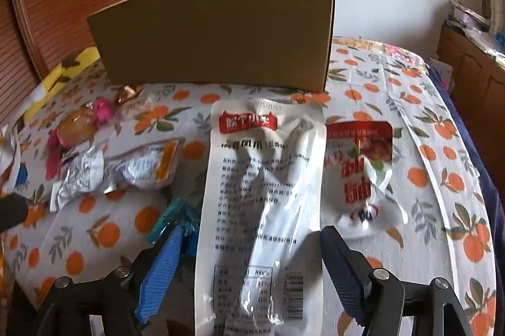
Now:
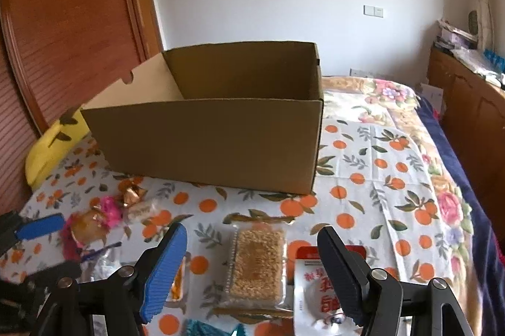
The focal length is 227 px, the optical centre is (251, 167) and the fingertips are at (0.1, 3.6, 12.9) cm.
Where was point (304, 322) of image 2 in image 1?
[326, 218]
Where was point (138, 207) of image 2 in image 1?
[133, 101]
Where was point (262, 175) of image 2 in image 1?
[271, 64]
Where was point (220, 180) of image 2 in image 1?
[225, 76]
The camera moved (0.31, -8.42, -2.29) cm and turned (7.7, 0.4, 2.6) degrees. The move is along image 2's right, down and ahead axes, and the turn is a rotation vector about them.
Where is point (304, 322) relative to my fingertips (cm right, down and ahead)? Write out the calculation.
Same point in image 1: (326, 218)
Lens distortion: too large to triangulate
Depth by eye ≈ 14.8 cm
Right of the camera ≈ 4.3 cm
Down from the camera ≈ 12.5 cm
Offset = (right, down, depth) − fingertips = (4.3, 12.5, 14.8) − (0.1, 3.6, 12.9) = (4.2, 8.9, 1.9) cm
Between the fingers? no
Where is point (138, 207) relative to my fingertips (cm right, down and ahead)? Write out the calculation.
Same point in image 1: (133, 101)
Lens distortion: too large to triangulate
Depth by eye ≈ 24.4 cm
Right of the camera ≈ -13.5 cm
Down from the camera ≈ 4.8 cm
Offset = (right, down, depth) − fingertips = (-13.5, 4.8, 24.4) − (0.1, 3.6, 12.9) = (-13.6, 1.2, 11.5) cm
Between the fingers? no
